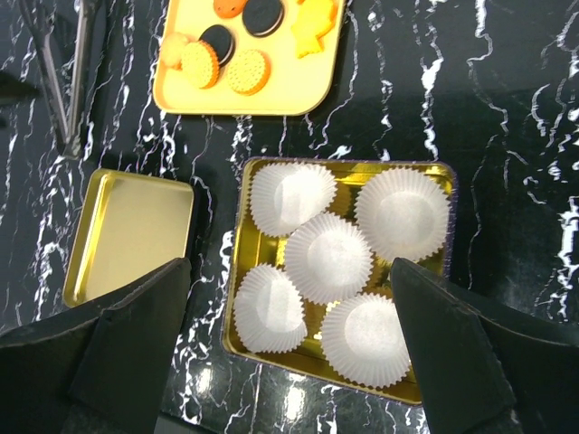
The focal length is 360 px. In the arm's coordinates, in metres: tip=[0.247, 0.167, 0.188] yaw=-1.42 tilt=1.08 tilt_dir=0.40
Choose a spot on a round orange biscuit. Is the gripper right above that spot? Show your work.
Round orange biscuit: at (248, 71)
Where the gripper would land: (365, 271)
Gap right in the picture ≈ -0.117 m
Gap up in the picture ≈ 0.205 m
Picture right, in the arm's axes = (cos(yaw), sin(yaw)) = (cos(-1.42), sin(-1.42)) = (0.150, -0.989)
Picture up, in the arm's axes = (-sin(yaw), cos(yaw)) = (0.989, 0.150)
Move = gap right × picture right + gap up × picture up = -0.117 × (0.150, -0.989) + 0.205 × (0.989, 0.150) = (0.185, 0.146) m
Target = tip + move = (0.247, 0.167) + (0.185, 0.146) = (0.432, 0.313) m
Length of the move = √(0.185² + 0.146²) = 0.236 m
Lined up (within 0.02 m)? 0.236 ≥ 0.02, so no
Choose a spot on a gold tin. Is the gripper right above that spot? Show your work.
Gold tin: at (136, 216)
Where the gripper would land: (365, 271)
Gap right in the picture ≈ -0.281 m
Gap up in the picture ≈ 0.069 m
Picture right, in the arm's axes = (cos(yaw), sin(yaw)) = (cos(-1.42), sin(-1.42)) = (0.150, -0.989)
Picture up, in the arm's axes = (-sin(yaw), cos(yaw)) = (0.989, 0.150)
Move = gap right × picture right + gap up × picture up = -0.281 × (0.150, -0.989) + 0.069 × (0.989, 0.150) = (0.026, 0.288) m
Target = tip + move = (0.247, 0.167) + (0.026, 0.288) = (0.273, 0.455) m
Length of the move = √(0.026² + 0.288²) = 0.289 m
Lined up (within 0.02 m)? 0.289 ≥ 0.02, so no
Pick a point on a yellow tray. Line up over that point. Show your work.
Yellow tray: at (298, 85)
Where the gripper would land: (365, 271)
Gap right in the picture ≈ -0.065 m
Gap up in the picture ≈ 0.184 m
Picture right, in the arm's axes = (cos(yaw), sin(yaw)) = (cos(-1.42), sin(-1.42)) = (0.150, -0.989)
Picture up, in the arm's axes = (-sin(yaw), cos(yaw)) = (0.989, 0.150)
Move = gap right × picture right + gap up × picture up = -0.065 × (0.150, -0.989) + 0.184 × (0.989, 0.150) = (0.172, 0.092) m
Target = tip + move = (0.247, 0.167) + (0.172, 0.092) = (0.419, 0.259) m
Length of the move = √(0.172² + 0.092²) = 0.195 m
Lined up already (within 0.02 m)? 0.195 ≥ 0.02, so no
